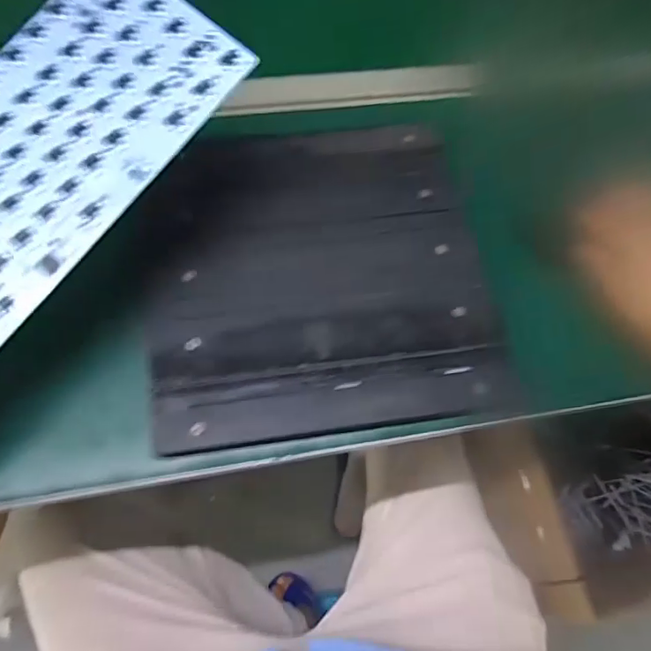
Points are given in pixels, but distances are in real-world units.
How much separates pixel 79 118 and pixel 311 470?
0.832 metres

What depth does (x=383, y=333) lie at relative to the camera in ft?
1.151

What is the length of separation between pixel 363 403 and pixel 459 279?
0.398ft

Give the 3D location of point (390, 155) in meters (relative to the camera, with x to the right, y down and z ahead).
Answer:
(0.053, -0.138, 0.402)

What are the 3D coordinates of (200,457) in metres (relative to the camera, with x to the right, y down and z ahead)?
(-0.082, 0.086, 0.324)

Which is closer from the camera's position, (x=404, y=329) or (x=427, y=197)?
(x=404, y=329)

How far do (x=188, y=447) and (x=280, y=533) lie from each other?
73.5cm

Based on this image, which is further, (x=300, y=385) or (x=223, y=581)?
(x=223, y=581)

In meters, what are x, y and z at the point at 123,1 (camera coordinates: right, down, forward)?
(-0.120, -0.192, 0.292)

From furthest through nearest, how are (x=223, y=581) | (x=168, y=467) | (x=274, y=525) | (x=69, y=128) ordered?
(x=274, y=525)
(x=223, y=581)
(x=168, y=467)
(x=69, y=128)

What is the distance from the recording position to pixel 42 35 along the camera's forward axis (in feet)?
0.954

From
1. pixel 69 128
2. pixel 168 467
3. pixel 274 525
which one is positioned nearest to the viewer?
pixel 69 128

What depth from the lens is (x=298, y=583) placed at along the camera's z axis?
83.3 centimetres

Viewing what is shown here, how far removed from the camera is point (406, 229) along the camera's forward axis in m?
0.386

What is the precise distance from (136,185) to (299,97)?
0.547 ft

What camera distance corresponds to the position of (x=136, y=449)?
1.066ft

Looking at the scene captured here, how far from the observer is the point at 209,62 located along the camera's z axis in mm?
287

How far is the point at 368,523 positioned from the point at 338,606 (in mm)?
87

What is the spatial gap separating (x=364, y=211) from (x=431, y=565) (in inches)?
14.02

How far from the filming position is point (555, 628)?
48.5 cm

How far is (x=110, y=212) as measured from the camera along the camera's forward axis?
279 millimetres

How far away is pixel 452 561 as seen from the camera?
1.622 ft

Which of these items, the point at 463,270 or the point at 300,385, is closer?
the point at 300,385
